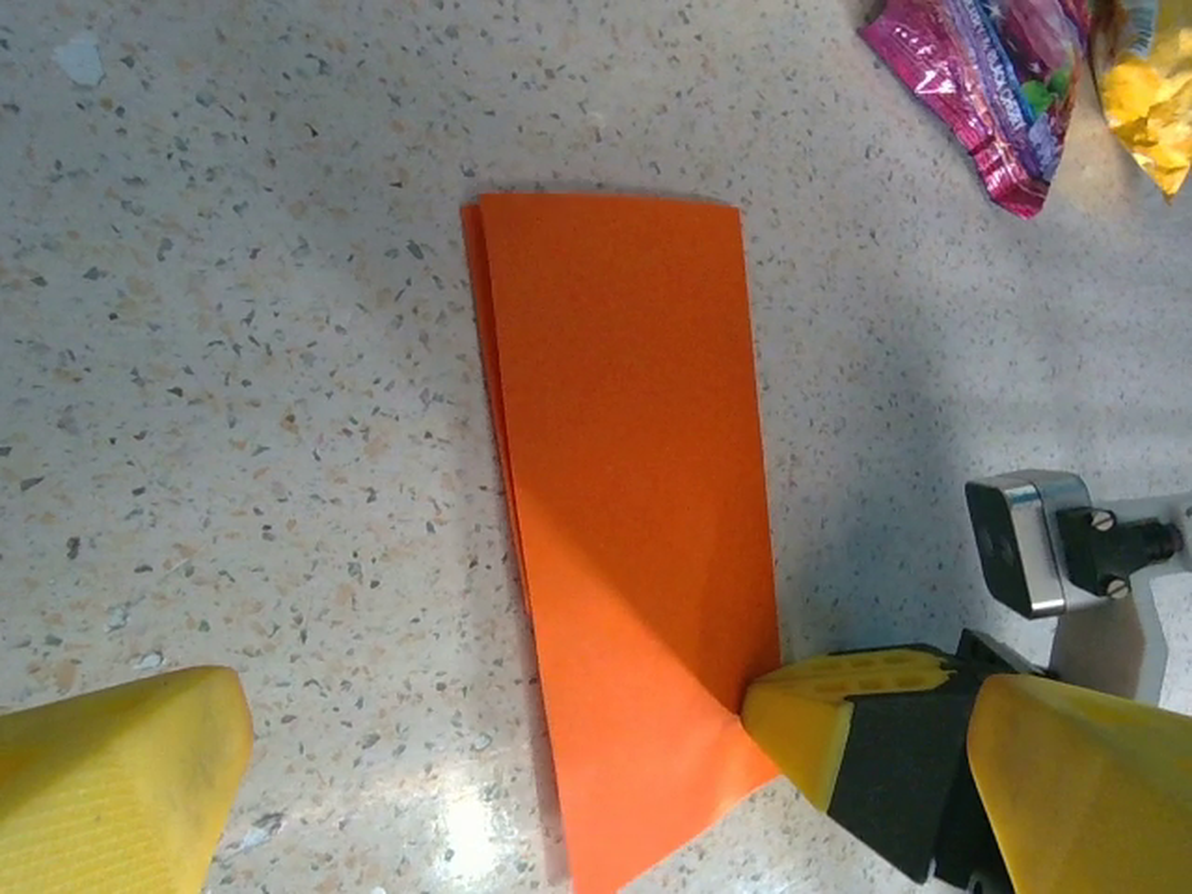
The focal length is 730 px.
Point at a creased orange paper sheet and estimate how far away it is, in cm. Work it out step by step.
Location: (609, 297)
Opposite edges: (597, 196), (695, 833)
Size in the image = sqrt((695 - 597)^2 + (833 - 196)^2) = 644 px
Real size: about 20.0 cm
Distance from the camera = focal length * real size / size in the image = 730 * 20.0 / 644 = 22.7 cm
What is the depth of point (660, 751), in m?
0.221
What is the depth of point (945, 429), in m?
0.316
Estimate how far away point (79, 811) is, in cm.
6.6
